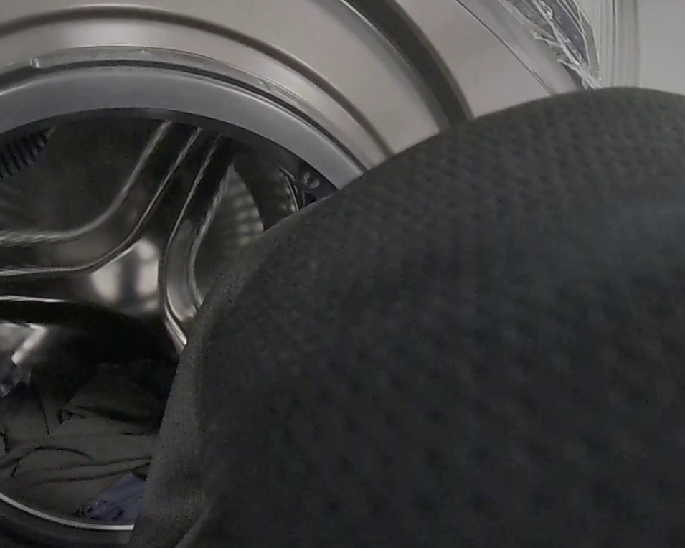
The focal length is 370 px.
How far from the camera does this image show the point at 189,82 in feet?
0.38

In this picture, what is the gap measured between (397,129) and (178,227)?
0.957ft

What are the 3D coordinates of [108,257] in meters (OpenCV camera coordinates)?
(-0.247, -0.017, 0.349)

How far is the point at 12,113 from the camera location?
0.279 ft

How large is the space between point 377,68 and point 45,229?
1.169ft

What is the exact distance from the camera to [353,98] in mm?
161

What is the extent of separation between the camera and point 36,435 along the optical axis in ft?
0.86

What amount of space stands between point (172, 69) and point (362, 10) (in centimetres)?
9.1

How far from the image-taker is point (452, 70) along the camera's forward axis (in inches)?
7.10

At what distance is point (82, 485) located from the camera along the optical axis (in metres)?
0.23

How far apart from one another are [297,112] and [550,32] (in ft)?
0.67

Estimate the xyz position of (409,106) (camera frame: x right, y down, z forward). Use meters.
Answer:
(0.035, -0.083, 0.177)

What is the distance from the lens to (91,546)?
0.19m

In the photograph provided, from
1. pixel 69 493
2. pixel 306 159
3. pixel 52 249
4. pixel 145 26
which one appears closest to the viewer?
pixel 145 26

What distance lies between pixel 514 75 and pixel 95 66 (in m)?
0.23

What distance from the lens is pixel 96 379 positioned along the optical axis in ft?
1.00

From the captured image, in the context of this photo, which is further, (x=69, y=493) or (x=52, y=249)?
(x=52, y=249)

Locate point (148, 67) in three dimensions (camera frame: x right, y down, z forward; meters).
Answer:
(-0.064, -0.071, 0.106)

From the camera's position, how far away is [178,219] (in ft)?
1.25

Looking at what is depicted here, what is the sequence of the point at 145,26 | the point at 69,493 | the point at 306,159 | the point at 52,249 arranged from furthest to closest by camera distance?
1. the point at 52,249
2. the point at 69,493
3. the point at 306,159
4. the point at 145,26

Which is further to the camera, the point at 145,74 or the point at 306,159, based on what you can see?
the point at 306,159

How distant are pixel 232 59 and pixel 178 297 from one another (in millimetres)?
328
